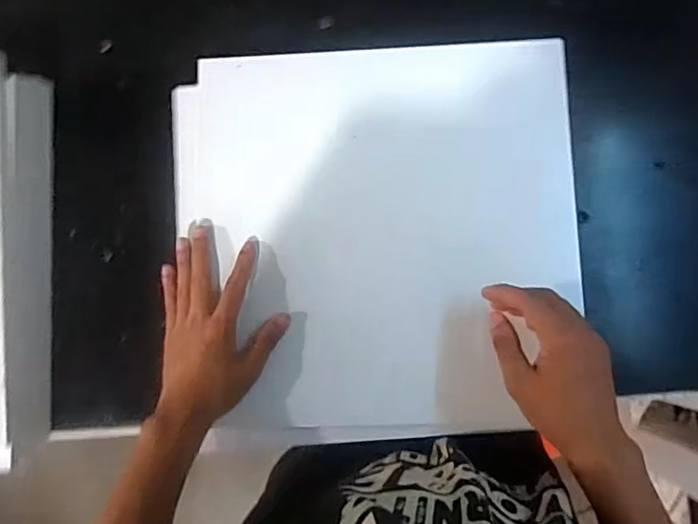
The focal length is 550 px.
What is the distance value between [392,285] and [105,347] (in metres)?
0.310

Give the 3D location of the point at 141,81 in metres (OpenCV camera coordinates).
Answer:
(-0.231, -0.202, 0.622)

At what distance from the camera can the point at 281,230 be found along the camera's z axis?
0.566 meters

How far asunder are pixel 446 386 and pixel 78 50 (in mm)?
540

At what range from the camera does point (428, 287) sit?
547 millimetres

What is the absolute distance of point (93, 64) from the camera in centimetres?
62.3

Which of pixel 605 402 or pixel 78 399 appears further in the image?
pixel 78 399

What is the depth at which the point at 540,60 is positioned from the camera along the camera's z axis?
0.544 m

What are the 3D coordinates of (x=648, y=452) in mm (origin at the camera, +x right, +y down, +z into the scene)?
(645, 411, 1180)

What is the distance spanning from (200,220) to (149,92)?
0.171m

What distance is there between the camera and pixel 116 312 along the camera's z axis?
23.61 inches

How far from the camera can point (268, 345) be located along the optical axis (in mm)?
534

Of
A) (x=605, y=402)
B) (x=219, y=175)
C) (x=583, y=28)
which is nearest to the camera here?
(x=605, y=402)

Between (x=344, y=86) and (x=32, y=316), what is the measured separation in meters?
0.390

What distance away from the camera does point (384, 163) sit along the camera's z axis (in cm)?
55.9

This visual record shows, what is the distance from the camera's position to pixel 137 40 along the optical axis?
62.0cm

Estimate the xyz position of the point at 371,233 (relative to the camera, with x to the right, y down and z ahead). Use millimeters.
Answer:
(23, -29, 558)

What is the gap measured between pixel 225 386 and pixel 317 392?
0.292ft

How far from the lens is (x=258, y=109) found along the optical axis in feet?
1.898

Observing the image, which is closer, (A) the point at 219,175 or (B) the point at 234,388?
(B) the point at 234,388

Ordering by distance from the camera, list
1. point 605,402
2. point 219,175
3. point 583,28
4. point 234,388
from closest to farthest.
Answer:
point 605,402, point 234,388, point 219,175, point 583,28

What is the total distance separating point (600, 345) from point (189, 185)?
42.1 centimetres

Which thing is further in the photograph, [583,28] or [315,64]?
[583,28]
